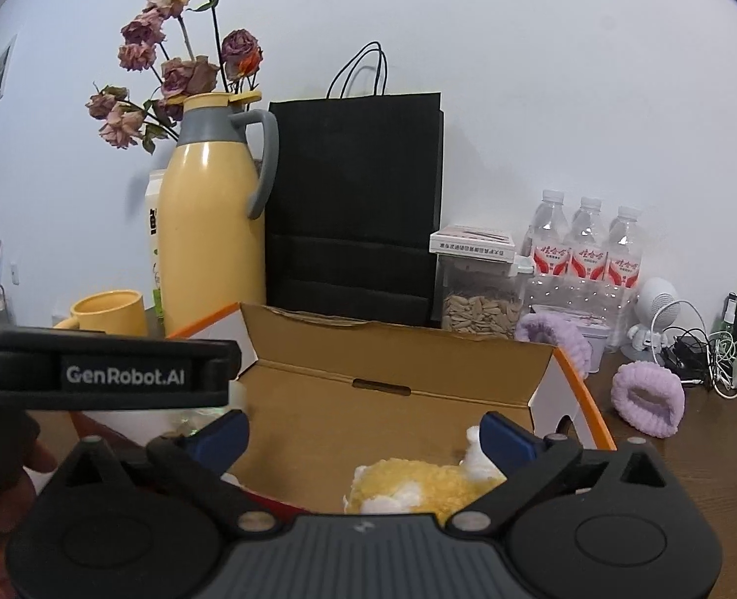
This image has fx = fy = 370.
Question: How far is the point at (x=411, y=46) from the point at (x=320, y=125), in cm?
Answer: Around 21.8 centimeters, point to point.

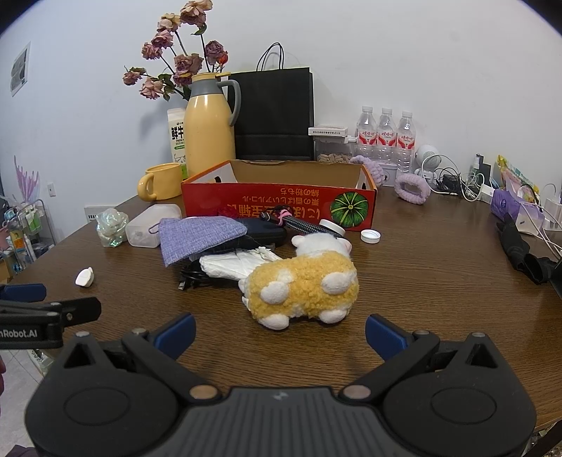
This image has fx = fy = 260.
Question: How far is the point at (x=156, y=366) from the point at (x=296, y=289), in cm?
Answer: Around 15.8 centimeters, point to point.

